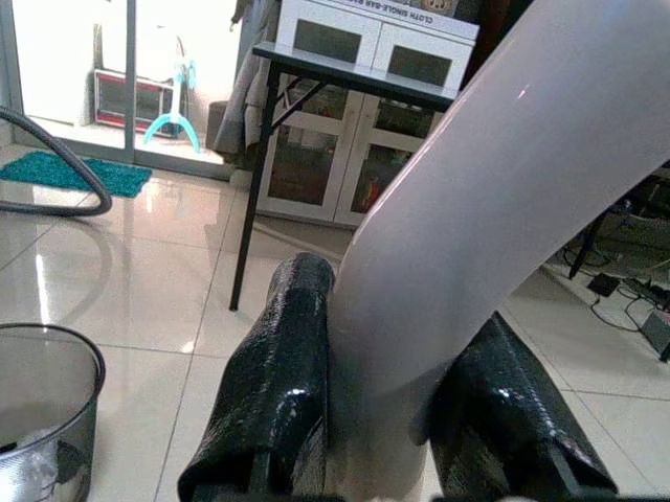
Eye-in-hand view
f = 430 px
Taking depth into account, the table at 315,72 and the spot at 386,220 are 35.1 in apart.
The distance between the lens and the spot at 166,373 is 35.4 in.
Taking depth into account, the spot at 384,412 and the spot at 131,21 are 74.3 in apart.
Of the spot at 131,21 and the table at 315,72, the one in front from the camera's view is the table at 315,72.
